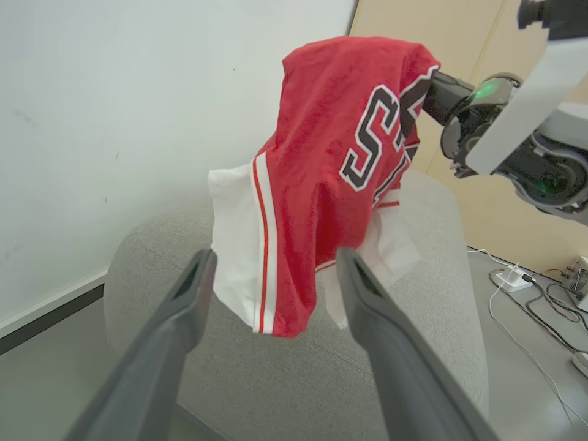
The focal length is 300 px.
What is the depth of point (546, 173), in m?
0.195
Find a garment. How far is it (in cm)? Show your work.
Pixel: (300, 201)
Edges: (296, 335), (334, 38)
Size in the image = √((334 − 296)² + (335 − 38)²) = 299 px
True size ≈ 23.4 cm
Distance = focal length × true size ÷ size in the image = 300 × 23.4 ÷ 299 = 23.5 cm
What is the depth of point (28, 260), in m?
0.553
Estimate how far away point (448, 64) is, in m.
1.309
